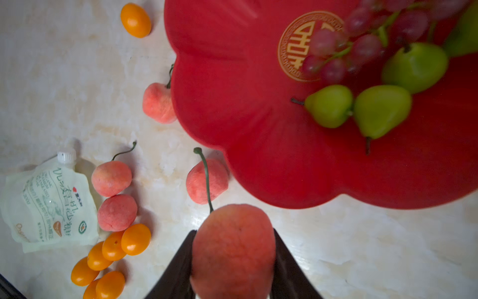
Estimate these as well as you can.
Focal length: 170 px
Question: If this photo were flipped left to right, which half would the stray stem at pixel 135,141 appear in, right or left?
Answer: right

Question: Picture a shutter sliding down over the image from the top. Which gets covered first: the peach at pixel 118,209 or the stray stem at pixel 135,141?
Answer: the stray stem

